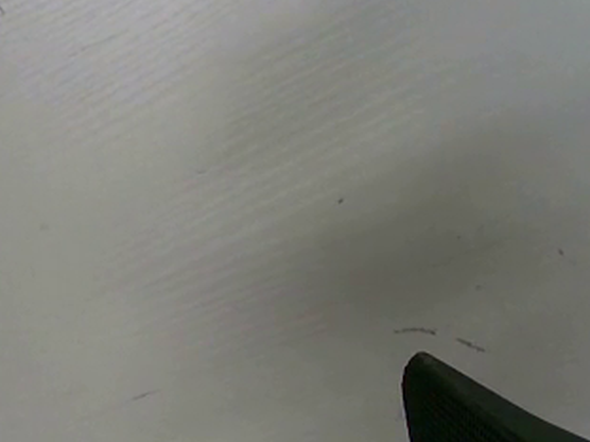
In camera coordinates, the spot at (33, 422) has a depth of 30 cm.
The spot at (490, 231) appears at a camera distance of 27 cm.
The camera sees the spot at (326, 367) at a depth of 29 cm.
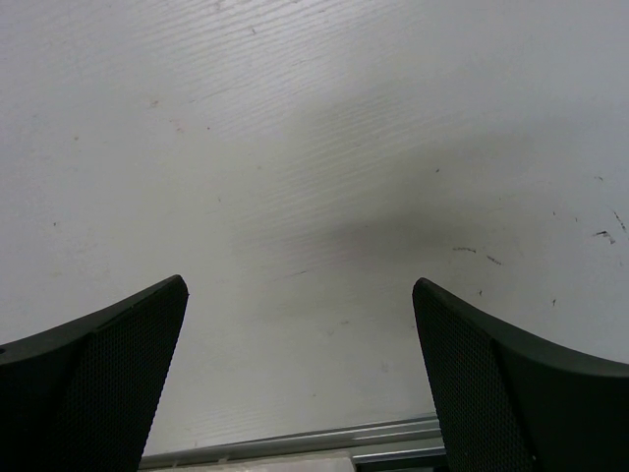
In camera coordinates, the spot at (173, 186) has a depth of 27 cm.
The spot at (557, 117) appears at a camera distance of 22 cm.
The camera sees the spot at (95, 228) at a depth of 29 cm.
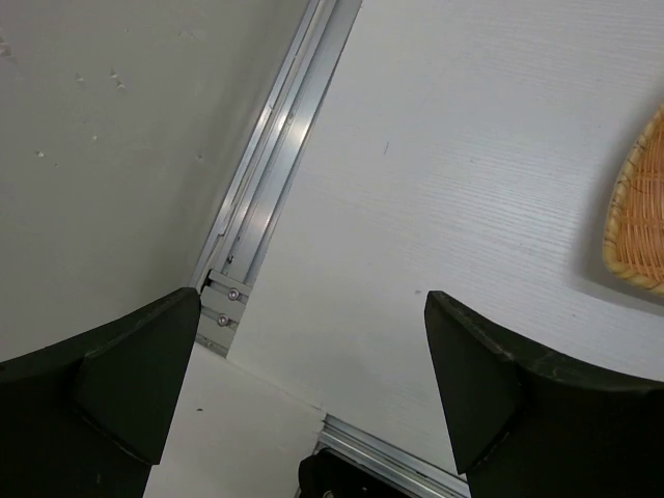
In camera coordinates, the spot at (181, 108) has a depth of 37 cm.
The spot at (284, 216) appears at a camera distance of 41 cm.
The camera sees the spot at (358, 414) at a depth of 36 cm.
